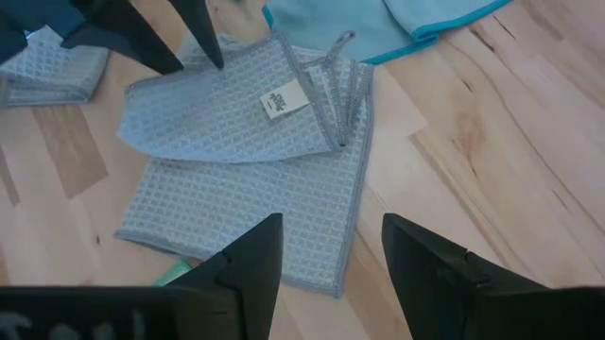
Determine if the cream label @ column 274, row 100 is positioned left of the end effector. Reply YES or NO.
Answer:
YES
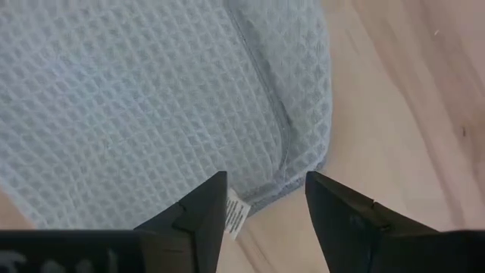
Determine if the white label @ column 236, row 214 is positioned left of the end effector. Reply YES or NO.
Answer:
YES
